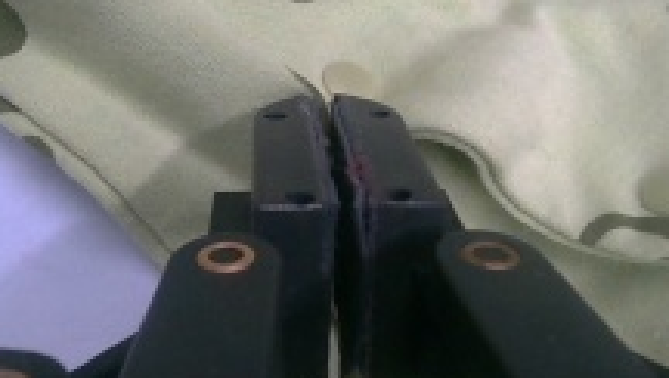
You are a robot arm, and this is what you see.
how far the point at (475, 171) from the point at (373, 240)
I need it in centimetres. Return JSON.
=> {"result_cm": 5.1}
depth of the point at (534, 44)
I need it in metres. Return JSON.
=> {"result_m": 0.143}
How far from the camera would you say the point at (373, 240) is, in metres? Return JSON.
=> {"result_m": 0.083}
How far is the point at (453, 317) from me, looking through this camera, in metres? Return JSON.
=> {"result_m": 0.072}
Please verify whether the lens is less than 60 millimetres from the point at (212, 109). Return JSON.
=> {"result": false}
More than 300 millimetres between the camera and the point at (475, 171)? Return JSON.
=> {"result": false}
